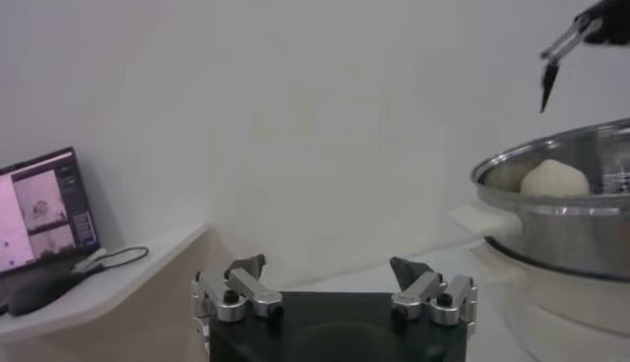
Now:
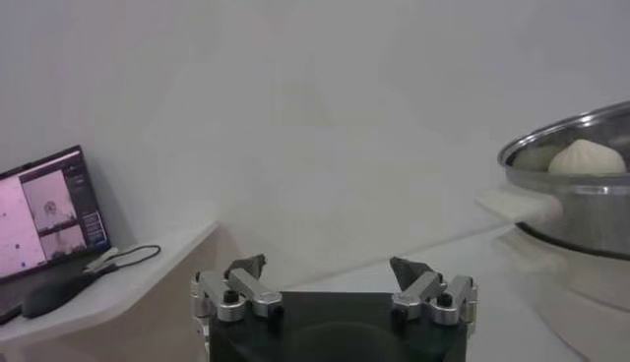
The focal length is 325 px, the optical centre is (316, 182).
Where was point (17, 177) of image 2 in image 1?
[9, 176]
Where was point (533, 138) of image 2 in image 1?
[504, 157]
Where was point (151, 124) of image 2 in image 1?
[144, 128]
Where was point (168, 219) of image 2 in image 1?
[158, 222]
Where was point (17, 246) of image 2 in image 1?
[6, 244]
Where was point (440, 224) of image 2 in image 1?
[423, 235]
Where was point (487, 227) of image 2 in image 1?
[468, 239]
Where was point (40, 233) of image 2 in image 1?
[30, 232]
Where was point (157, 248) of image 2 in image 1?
[145, 250]
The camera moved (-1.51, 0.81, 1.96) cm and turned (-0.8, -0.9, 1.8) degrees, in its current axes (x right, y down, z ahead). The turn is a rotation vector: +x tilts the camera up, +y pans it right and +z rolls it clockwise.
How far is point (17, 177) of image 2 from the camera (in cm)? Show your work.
Same point in image 1: (9, 176)
Lens distortion: small
With the camera's turn undone = (9, 176) rotated by (0.8, 0.9, -1.8) degrees = (18, 181)
Disparity in y = 181 - 177 = 4 px, too small to triangulate
Depth ≈ 74.5 cm
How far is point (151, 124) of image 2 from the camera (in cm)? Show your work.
Same point in image 1: (144, 128)
Lens distortion: small
With the camera's turn undone = (144, 128) rotated by (0.8, 0.9, -1.8) degrees = (148, 129)
Disparity in y = 129 - 124 = 5 px, too small to triangulate
Depth ≈ 70.8 cm
